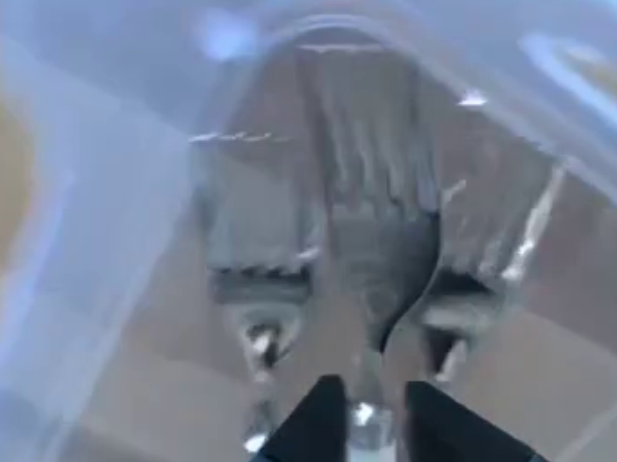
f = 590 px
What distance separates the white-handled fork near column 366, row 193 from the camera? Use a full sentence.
The white-handled fork near column 366, row 193 sits 4.9 inches from the camera.
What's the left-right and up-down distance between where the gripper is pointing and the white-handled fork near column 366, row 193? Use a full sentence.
To line the gripper up with the white-handled fork near column 366, row 193, it should move 0.1 inches to the left and 1.3 inches up.
